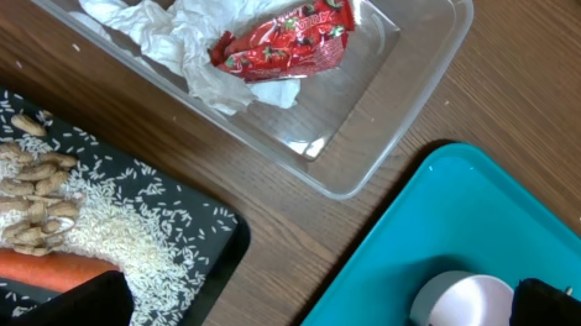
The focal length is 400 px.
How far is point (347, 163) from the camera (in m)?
0.394
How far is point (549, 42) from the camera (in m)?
0.434
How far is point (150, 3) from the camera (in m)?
0.306
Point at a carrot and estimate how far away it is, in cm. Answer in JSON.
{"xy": [56, 272], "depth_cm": 32.1}
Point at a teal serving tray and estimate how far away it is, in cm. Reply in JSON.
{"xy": [465, 222], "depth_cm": 43.1}
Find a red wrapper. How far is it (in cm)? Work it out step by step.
Pixel: (292, 47)
Endpoints: (222, 70), (354, 23)
Apparent size = sqrt((354 - 222)**2 + (70 - 23)**2) = 140 px
Actual size ~ 11.4 cm
Distance from the camera = focal length * actual size / apparent size = 400 * 11.4 / 140 = 32.6 cm
